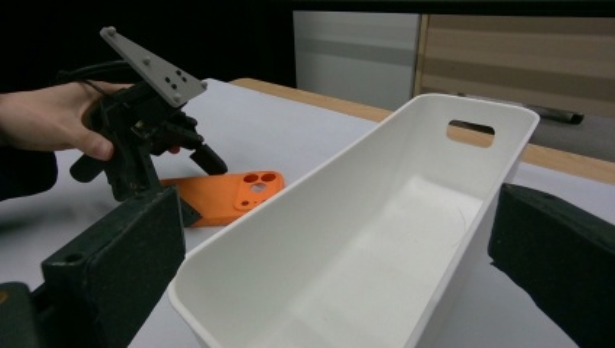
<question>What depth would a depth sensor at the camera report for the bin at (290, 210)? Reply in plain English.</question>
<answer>The depth is 18.8cm.</answer>
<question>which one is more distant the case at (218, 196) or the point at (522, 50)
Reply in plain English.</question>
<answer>The more distant is the point at (522, 50).</answer>
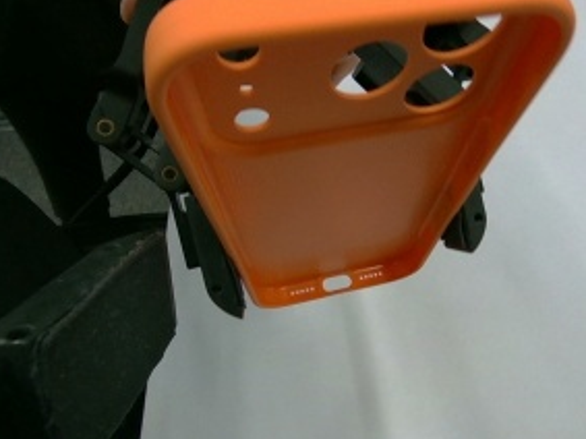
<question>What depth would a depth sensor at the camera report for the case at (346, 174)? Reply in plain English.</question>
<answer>The depth is 12.2cm.</answer>
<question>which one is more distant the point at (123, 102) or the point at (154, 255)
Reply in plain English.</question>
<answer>The more distant is the point at (123, 102).</answer>
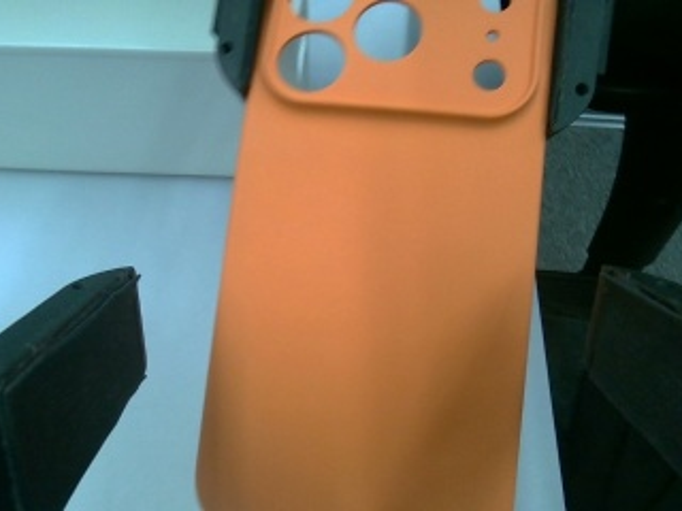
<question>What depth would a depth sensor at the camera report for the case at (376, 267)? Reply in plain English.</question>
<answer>The depth is 10.3cm.</answer>
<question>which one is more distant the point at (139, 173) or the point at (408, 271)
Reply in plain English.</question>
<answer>The more distant is the point at (139, 173).</answer>
